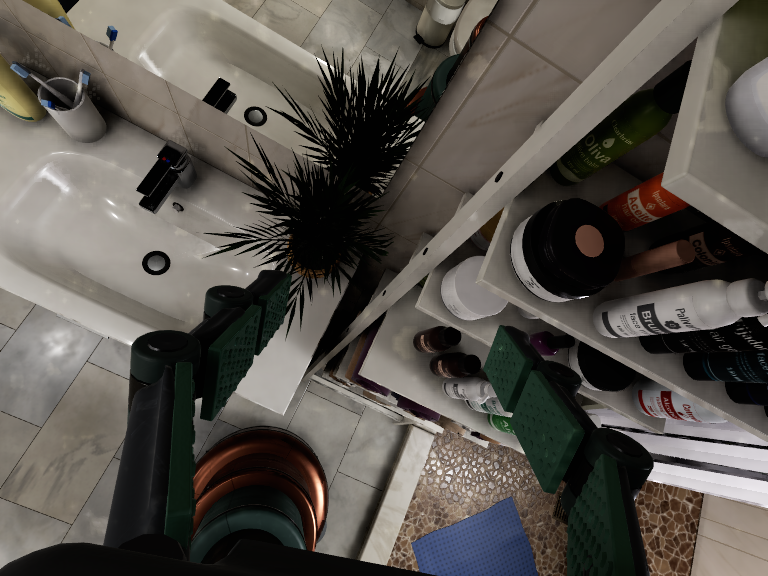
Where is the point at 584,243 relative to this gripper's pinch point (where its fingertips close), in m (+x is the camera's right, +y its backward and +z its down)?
(0.166, -0.166, -0.059)

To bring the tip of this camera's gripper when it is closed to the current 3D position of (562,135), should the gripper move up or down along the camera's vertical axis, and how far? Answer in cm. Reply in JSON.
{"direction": "up", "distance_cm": 14.2}

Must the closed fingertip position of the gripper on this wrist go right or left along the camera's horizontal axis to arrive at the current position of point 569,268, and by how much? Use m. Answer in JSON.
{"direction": "right", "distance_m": 0.149}

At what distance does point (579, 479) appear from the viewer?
113mm

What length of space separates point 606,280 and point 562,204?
0.07m

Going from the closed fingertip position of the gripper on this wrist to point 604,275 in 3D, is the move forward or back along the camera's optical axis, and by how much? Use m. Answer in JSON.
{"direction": "forward", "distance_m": 0.165}

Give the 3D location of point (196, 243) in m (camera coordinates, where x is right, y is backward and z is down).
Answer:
(-0.454, -0.960, -0.108)

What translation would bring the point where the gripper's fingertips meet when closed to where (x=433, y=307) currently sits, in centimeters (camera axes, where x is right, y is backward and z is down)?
(6.4, -37.1, 0.5)

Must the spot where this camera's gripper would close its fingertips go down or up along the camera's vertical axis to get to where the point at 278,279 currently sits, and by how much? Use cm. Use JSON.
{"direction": "up", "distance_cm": 2.5}

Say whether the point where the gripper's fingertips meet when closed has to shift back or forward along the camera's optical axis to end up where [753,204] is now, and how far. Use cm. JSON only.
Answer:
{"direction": "forward", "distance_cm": 2.7}

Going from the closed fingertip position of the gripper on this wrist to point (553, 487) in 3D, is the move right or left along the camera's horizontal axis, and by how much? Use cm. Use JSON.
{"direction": "right", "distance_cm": 4.8}

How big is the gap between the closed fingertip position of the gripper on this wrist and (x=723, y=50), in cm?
23.9

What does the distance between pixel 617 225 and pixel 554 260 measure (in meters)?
0.08

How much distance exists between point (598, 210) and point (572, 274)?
0.222 ft

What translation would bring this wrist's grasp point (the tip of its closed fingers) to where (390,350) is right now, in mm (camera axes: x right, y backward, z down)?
(8, -530, 89)

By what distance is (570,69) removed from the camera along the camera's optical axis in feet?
1.21

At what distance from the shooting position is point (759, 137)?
0.20 meters

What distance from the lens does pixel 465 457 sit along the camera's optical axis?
1.76m

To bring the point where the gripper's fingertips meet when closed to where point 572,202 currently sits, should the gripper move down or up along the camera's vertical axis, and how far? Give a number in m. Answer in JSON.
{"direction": "up", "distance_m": 0.095}

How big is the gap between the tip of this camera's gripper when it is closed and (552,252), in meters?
0.21
